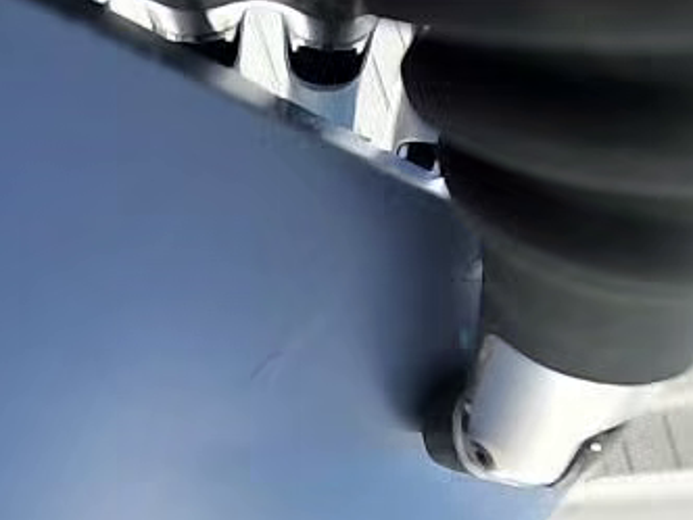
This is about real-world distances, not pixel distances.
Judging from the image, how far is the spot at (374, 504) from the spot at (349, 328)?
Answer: 4.0 cm
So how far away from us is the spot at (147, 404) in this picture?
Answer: 8.1 cm
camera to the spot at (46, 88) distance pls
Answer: 6.1 cm
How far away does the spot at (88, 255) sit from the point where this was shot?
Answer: 6.8 cm
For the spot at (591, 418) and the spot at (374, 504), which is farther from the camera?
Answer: the spot at (374, 504)
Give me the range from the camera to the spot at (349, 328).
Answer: 9.7 cm
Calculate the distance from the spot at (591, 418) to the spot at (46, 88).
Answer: 7.7 cm
